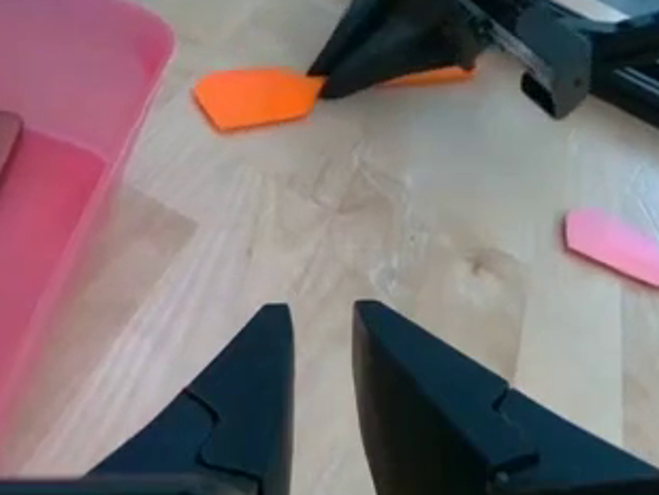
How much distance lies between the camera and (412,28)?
0.355m

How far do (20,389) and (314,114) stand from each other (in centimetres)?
20.7

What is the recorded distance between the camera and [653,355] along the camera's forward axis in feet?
1.089

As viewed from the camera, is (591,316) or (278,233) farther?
(591,316)

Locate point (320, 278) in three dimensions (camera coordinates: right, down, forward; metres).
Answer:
(-0.005, 0.012, 0.283)

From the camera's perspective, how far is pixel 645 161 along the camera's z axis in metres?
0.454

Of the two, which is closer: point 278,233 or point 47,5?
point 47,5

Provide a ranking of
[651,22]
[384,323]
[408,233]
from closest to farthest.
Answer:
1. [384,323]
2. [408,233]
3. [651,22]

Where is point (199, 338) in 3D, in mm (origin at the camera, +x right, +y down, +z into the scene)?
(-47, 32, 243)

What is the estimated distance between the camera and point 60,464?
19.7 centimetres

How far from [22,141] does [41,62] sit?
3.4cm

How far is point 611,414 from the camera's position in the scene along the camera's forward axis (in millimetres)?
297

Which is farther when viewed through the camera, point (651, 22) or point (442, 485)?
point (651, 22)

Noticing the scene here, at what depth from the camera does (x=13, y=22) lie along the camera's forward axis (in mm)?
242

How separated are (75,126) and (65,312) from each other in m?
0.083

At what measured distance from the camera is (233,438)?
6.5cm

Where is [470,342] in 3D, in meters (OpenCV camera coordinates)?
(0.056, 0.038, 0.292)

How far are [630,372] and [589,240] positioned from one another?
0.076m

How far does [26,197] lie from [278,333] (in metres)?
0.193

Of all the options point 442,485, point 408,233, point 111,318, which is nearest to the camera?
point 442,485

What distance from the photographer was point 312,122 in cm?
35.0

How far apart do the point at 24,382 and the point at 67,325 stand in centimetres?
2.5

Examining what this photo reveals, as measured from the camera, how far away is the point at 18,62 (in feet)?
0.829
